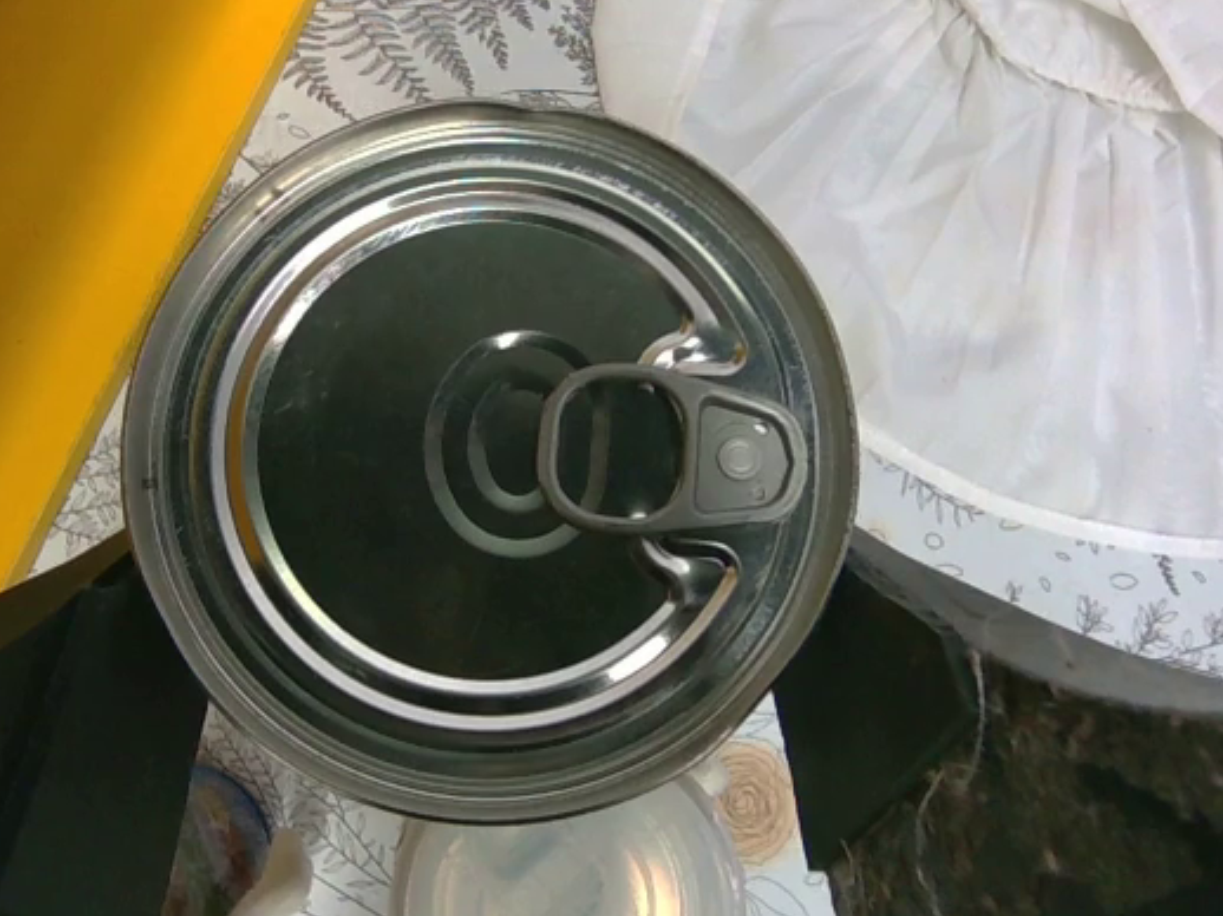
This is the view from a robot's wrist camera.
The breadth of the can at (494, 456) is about 3 inches.
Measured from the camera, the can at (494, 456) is 4 inches away.
